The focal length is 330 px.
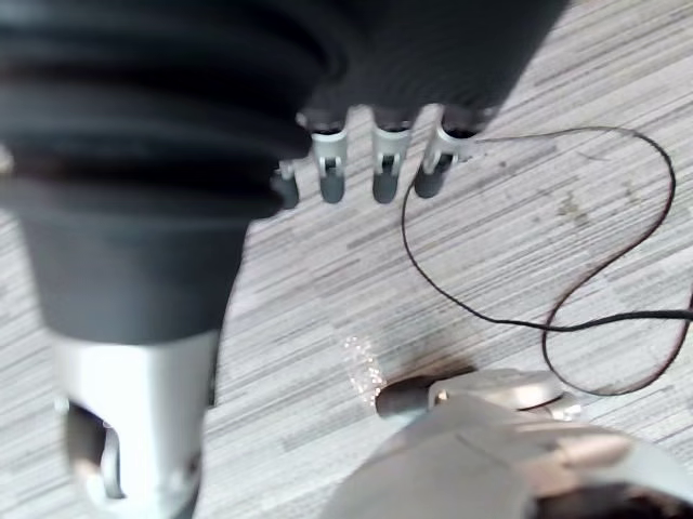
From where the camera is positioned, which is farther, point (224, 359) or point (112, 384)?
point (224, 359)

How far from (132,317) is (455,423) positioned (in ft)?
0.635

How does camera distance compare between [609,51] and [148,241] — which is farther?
[609,51]

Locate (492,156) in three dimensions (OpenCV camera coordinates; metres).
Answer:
(0.281, -0.210, 0.593)

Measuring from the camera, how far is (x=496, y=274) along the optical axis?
55.9cm

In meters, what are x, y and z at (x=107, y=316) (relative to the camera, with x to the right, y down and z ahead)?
(-0.067, 0.013, 0.095)

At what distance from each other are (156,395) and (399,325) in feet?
1.668

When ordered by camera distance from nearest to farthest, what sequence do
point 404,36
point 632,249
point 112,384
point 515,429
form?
point 404,36 < point 112,384 < point 515,429 < point 632,249

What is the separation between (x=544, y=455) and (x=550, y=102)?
653 mm

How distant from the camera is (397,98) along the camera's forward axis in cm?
6.8

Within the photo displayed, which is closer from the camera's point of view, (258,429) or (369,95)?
(369,95)

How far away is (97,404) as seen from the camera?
0.099m

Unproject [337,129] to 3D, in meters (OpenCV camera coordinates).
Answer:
(0.000, -0.053, 0.122)

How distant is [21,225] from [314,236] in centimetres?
58.0

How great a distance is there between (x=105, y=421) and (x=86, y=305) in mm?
44

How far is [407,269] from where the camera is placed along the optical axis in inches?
23.50

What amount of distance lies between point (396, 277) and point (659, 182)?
459 mm

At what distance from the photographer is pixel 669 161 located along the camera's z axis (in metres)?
0.531

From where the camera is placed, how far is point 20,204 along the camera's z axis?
0.234 ft

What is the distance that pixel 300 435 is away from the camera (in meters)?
0.580

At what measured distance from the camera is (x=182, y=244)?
87 millimetres

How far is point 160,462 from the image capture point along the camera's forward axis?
0.390 feet

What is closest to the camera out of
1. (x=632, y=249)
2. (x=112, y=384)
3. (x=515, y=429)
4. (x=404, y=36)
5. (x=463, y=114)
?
(x=404, y=36)
